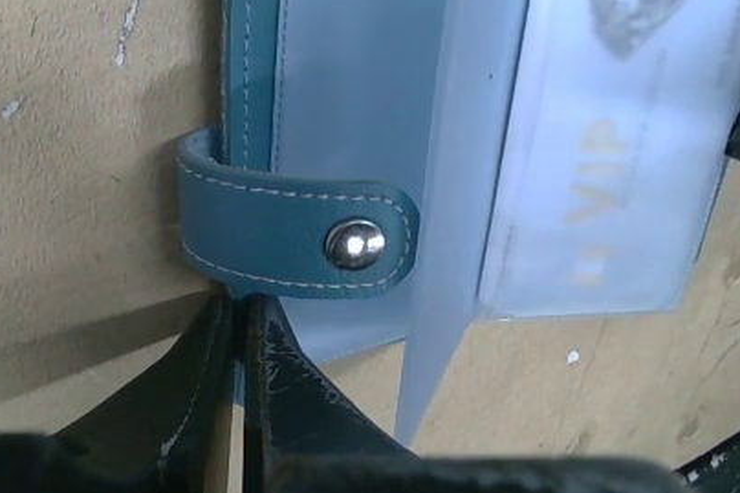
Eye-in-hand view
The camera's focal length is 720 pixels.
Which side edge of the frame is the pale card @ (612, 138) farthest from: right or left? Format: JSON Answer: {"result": "left"}
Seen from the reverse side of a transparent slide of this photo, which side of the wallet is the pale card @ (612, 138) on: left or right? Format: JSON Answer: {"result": "left"}
